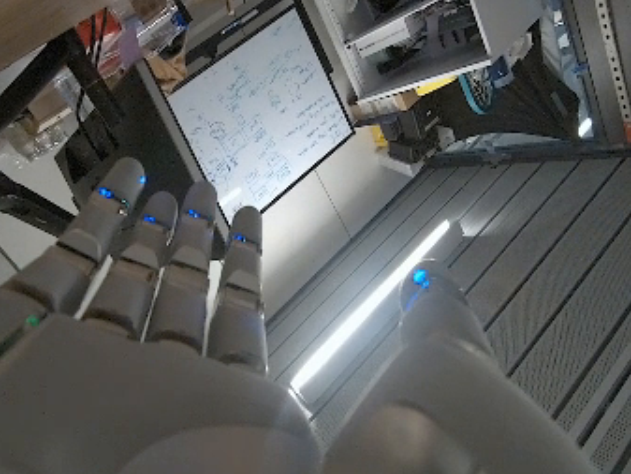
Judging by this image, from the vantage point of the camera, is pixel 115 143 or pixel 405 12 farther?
pixel 405 12

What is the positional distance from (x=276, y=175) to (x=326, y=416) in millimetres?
1240

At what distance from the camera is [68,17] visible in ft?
1.617

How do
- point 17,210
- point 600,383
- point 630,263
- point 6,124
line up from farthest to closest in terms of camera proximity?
point 630,263 → point 600,383 → point 17,210 → point 6,124

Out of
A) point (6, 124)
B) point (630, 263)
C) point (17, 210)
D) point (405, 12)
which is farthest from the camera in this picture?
point (405, 12)

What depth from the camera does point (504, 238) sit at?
2.358 meters

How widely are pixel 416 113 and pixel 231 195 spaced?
1261 mm

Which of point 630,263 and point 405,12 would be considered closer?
point 630,263

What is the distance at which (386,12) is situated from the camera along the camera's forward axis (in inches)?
98.55

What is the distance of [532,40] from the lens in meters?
2.371

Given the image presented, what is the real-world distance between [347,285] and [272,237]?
559mm

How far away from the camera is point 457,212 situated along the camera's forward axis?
275.5 cm

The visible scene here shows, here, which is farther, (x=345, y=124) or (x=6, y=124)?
(x=345, y=124)

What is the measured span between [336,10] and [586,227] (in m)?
1.683

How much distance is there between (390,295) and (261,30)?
1.509m

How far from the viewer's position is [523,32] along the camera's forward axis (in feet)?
7.284

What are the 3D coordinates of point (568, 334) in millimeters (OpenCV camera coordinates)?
(950, 347, 1751)

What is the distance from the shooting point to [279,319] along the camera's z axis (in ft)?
8.874

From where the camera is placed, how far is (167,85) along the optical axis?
5.717 ft

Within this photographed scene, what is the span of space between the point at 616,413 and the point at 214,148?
6.315 feet

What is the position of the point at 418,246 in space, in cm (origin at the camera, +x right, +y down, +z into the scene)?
(55.0, 4.9, 241.1)

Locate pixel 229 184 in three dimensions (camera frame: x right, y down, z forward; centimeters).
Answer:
(-49.2, -27.1, 227.3)

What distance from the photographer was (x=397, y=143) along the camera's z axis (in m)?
2.862
